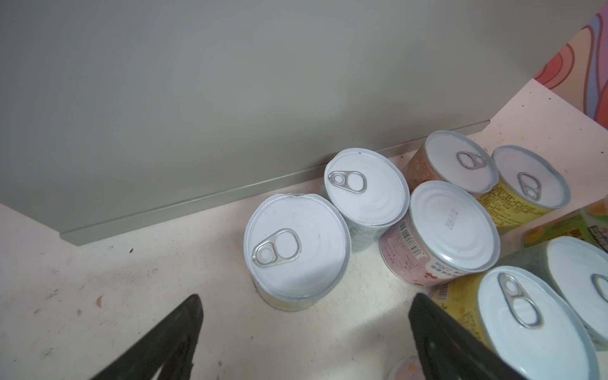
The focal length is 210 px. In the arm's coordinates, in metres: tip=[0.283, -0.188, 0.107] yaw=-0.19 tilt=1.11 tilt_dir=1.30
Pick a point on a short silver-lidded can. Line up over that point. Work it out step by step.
Short silver-lidded can: at (366, 190)
Going straight down, the gripper lands at: (286, 330)
Error right in the image ≈ 0.059 m
Error up in the image ≈ 0.089 m
Image right, in the arm's axes = (cos(yaw), sin(yaw)) = (cos(-0.19), sin(-0.19)) = (0.982, -0.189)
Image up, in the arm's axes = (-sin(yaw), cos(yaw)) = (0.189, 0.982)
Move = error right × image right + error up × image up = 0.059 × (0.982, -0.189) + 0.089 × (0.189, 0.982) = (0.075, 0.076) m
New position = tip + move = (0.283, -0.188) + (0.075, 0.076) = (0.358, -0.112) m
Length of the move = √(0.075² + 0.076²) = 0.107 m
Lined up before the move (within 0.02 m)? 0.107 ≥ 0.02, so no
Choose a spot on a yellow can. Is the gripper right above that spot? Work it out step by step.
Yellow can: at (530, 192)
Going straight down, the gripper lands at: (286, 330)
Error right in the image ≈ 0.229 m
Error up in the image ≈ 0.101 m
Image right, in the arm's axes = (cos(yaw), sin(yaw)) = (cos(-0.19), sin(-0.19)) = (0.982, -0.189)
Image up, in the arm's axes = (-sin(yaw), cos(yaw)) = (0.189, 0.982)
Move = error right × image right + error up × image up = 0.229 × (0.982, -0.189) + 0.101 × (0.189, 0.982) = (0.244, 0.056) m
New position = tip + move = (0.283, -0.188) + (0.244, 0.056) = (0.527, -0.132) m
Length of the move = √(0.244² + 0.056²) = 0.250 m
Lined up (within 0.02 m)? 0.250 ≥ 0.02, so no
